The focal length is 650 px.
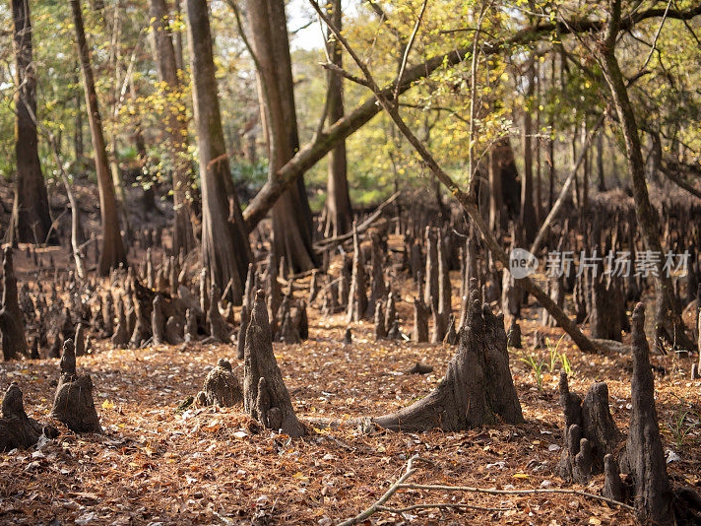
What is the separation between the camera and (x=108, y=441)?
3.54 meters

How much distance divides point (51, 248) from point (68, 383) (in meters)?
13.6

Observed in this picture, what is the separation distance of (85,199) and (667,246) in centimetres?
1656

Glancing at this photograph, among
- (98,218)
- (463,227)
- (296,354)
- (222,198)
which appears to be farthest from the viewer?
(98,218)

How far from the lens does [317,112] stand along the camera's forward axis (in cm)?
2660

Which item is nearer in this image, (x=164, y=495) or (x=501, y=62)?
(x=164, y=495)

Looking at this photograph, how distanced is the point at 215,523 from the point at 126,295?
5669mm

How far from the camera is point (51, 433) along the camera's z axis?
3.44 metres

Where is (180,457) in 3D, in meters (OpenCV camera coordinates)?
(-0.90, 1.03, 3.45)

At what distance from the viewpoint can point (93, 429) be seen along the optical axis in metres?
3.64

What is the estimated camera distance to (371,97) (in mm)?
8838

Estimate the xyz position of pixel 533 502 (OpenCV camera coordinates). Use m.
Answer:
(0.82, 1.08, 2.96)

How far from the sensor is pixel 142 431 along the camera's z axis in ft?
12.5

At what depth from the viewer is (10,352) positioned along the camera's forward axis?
6407 mm

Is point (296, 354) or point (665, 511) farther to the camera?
point (296, 354)

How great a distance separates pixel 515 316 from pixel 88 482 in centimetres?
563

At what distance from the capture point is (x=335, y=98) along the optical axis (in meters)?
11.3

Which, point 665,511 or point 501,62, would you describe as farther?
point 501,62

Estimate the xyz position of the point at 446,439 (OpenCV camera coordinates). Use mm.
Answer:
(549, 1012, 3750)

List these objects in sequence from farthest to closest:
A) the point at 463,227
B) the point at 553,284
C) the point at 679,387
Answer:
the point at 463,227 → the point at 553,284 → the point at 679,387

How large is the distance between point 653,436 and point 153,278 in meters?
7.98

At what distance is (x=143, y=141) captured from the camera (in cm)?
1907

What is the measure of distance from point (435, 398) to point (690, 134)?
1144 cm
